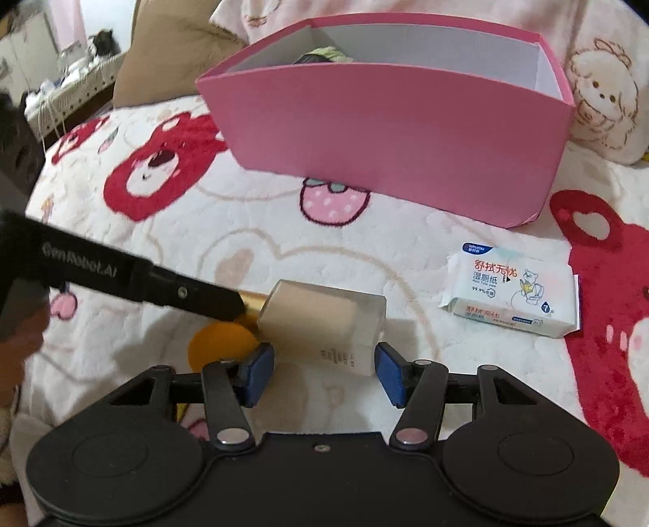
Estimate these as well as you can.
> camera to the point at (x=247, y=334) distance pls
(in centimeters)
14.4 cm.
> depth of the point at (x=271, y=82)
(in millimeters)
180 mm.
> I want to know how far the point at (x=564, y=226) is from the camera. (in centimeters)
17.3 cm.
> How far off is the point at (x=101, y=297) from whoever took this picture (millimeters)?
221 mm.
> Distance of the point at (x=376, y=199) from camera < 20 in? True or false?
True.
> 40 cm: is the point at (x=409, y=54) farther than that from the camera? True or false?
False.
